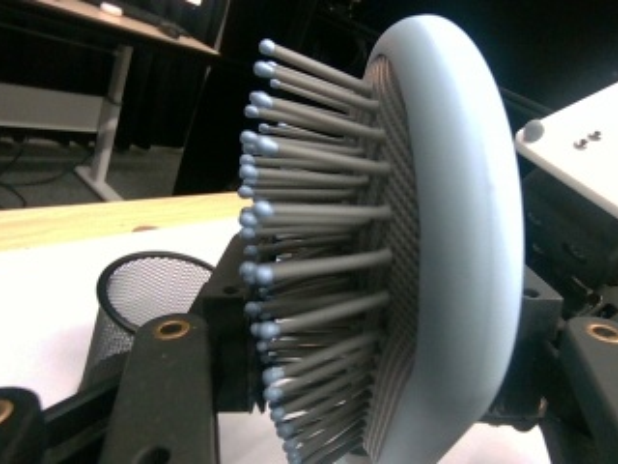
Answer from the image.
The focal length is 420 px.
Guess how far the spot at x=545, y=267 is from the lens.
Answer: 16.2 cm
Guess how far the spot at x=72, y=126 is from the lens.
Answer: 164.3 cm
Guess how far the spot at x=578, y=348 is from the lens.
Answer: 6.6 cm
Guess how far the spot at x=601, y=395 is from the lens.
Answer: 5.7 cm
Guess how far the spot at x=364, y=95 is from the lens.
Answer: 8.2 cm
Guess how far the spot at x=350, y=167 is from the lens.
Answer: 7.7 cm
